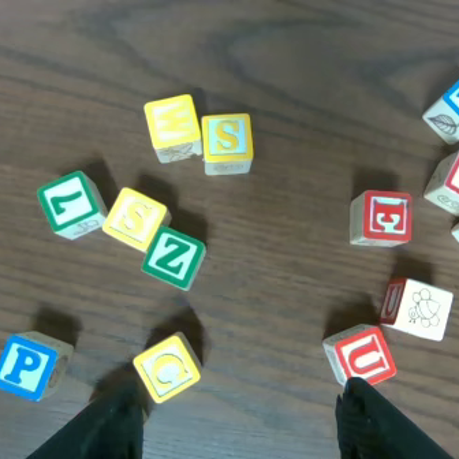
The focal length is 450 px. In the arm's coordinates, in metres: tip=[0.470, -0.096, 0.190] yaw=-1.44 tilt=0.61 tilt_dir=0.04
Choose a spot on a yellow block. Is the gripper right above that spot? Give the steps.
Yellow block: pixel (168, 364)
Where the gripper would land: (215, 344)
Offset right in the picture ≈ -0.027 m
Offset up in the picture ≈ -0.009 m
Picture right, in the arm's axes = (cos(yaw), sin(yaw)) = (cos(-1.44), sin(-1.44)) = (0.130, -0.991)
Picture up, in the arm's axes = (-sin(yaw), cos(yaw)) = (0.991, 0.130)
Move = offset right · picture right + offset up · picture up = -0.027 · (0.130, -0.991) + (-0.009) · (0.991, 0.130) = (-0.012, 0.026) m
Target = tip + move = (0.470, -0.096) + (-0.012, 0.026) = (0.458, -0.070) m
Distance to move = √((-0.012)² + 0.026²) = 0.029 m
Lined up (within 0.02 m)? 0.029 ≥ 0.02, so no
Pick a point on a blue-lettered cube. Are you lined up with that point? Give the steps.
Blue-lettered cube: pixel (34, 357)
Where the gripper would land: (215, 344)
Offset right in the picture ≈ -0.104 m
Offset up in the picture ≈ -0.007 m
Picture right, in the arm's axes = (cos(yaw), sin(yaw)) = (cos(-1.44), sin(-1.44)) = (0.130, -0.991)
Picture up, in the arm's axes = (-sin(yaw), cos(yaw)) = (0.991, 0.130)
Move = offset right · picture right + offset up · picture up = -0.104 · (0.130, -0.991) + (-0.007) · (0.991, 0.130) = (-0.020, 0.102) m
Target = tip + move = (0.470, -0.096) + (-0.020, 0.102) = (0.450, 0.006) m
Distance to move = √((-0.020)² + 0.102²) = 0.104 m
Lined up (within 0.02 m)? 0.104 ≥ 0.02, so no
